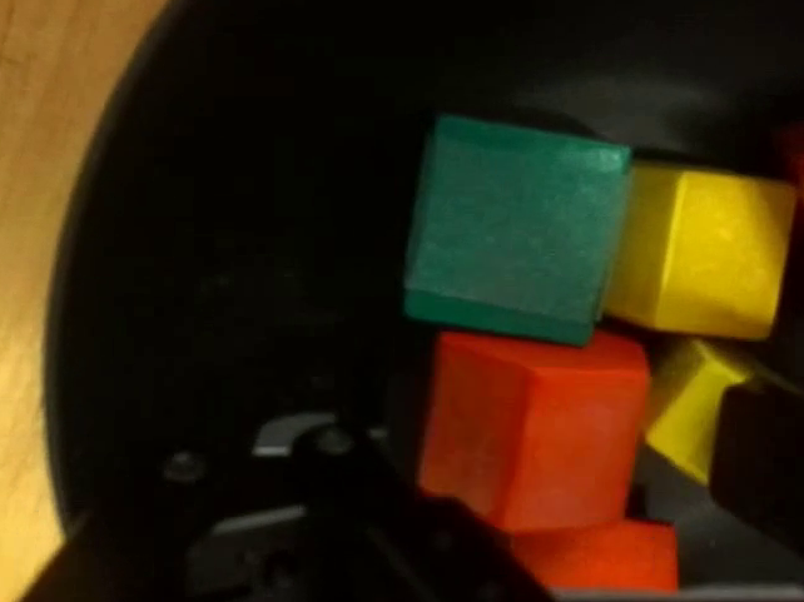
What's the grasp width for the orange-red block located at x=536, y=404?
35 mm

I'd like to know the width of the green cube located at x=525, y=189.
34 mm

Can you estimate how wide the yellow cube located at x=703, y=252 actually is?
28 mm

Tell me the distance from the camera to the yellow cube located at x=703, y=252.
155 mm

